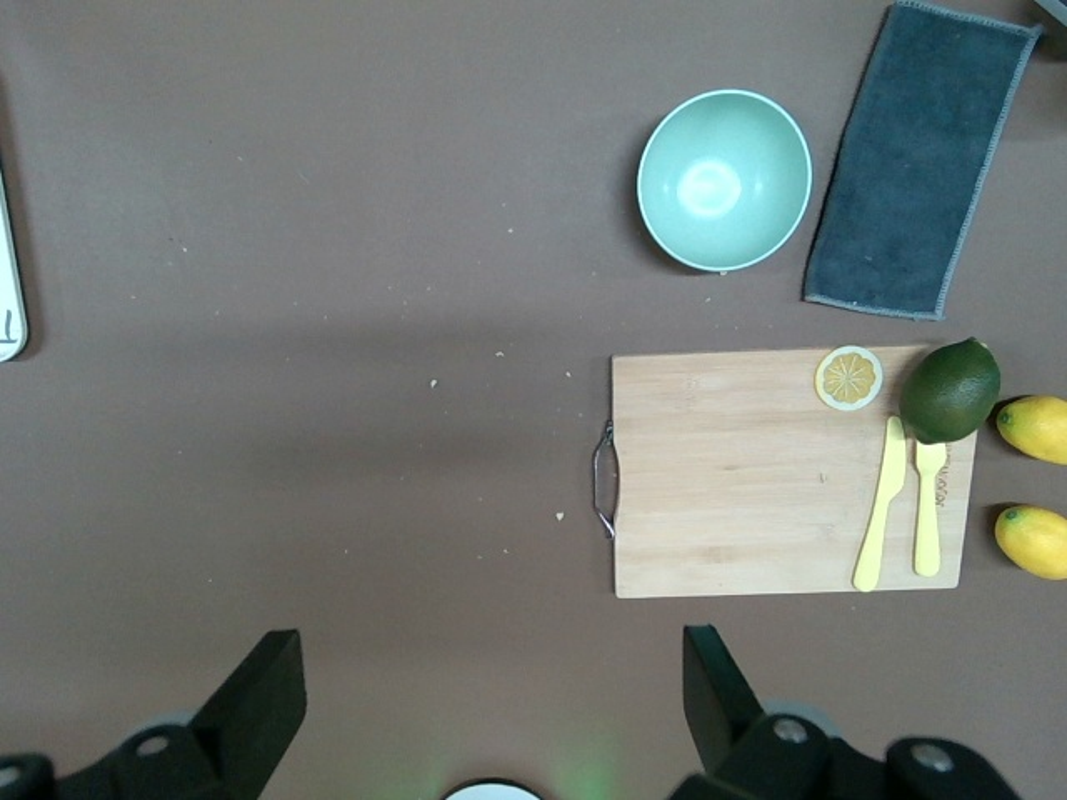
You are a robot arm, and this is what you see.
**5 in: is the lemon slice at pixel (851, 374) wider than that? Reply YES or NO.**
NO.

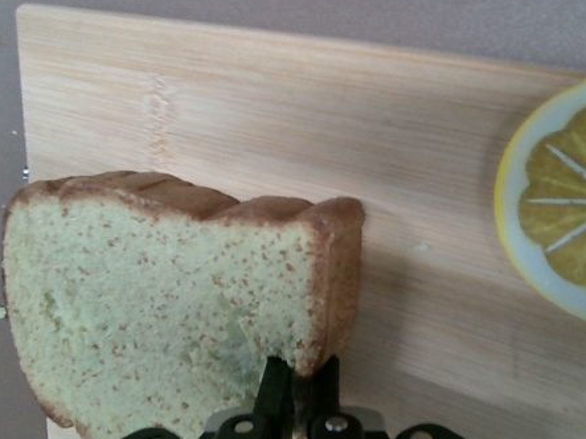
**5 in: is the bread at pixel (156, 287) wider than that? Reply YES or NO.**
NO.

